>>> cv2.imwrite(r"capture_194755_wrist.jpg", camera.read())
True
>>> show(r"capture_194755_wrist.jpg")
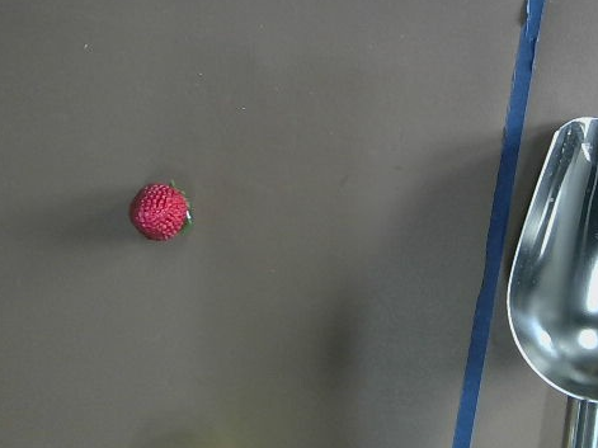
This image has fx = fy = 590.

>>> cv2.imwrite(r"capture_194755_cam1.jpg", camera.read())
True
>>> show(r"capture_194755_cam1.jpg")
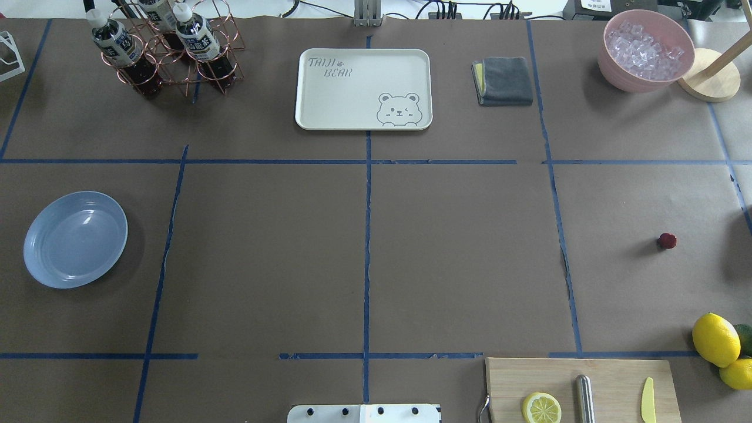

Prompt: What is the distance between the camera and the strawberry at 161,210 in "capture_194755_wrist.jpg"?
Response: Maybe 32.5 centimetres.

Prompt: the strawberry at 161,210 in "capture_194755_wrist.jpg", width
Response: Maybe 3.3 centimetres.

